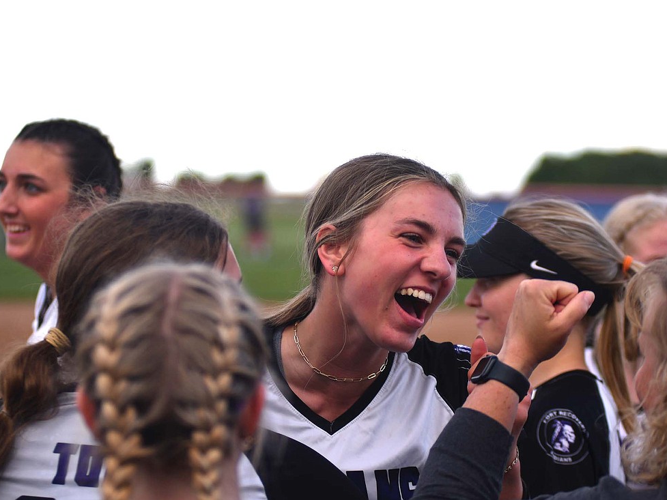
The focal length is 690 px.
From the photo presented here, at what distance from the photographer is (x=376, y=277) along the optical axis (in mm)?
2191

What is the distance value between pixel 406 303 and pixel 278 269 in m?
21.8

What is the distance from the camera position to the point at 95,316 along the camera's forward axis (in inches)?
44.0

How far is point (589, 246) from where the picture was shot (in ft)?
8.97

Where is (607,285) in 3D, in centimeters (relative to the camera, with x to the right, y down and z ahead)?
(110, 14, 276)

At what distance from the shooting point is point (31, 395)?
1.64 m

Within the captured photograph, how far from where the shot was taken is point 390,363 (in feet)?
7.74

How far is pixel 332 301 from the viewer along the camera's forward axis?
234 centimetres

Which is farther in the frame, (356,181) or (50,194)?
(50,194)

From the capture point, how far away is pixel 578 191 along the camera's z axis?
21177 mm

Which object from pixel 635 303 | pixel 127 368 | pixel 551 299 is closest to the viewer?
pixel 127 368

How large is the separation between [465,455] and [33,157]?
273 centimetres

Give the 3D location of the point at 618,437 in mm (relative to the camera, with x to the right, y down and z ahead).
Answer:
(1042, 686, 2524)

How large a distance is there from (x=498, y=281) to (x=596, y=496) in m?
1.41

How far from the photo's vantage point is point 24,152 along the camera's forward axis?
3372 millimetres

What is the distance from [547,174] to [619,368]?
3582cm

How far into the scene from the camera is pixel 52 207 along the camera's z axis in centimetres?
334

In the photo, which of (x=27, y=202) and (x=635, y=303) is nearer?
(x=635, y=303)

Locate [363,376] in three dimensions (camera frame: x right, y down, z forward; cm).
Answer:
(10, 42, 231)

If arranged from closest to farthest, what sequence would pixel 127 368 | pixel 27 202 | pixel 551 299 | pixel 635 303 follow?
pixel 127 368
pixel 551 299
pixel 635 303
pixel 27 202

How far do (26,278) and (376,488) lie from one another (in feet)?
66.6

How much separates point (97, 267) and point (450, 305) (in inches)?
61.4
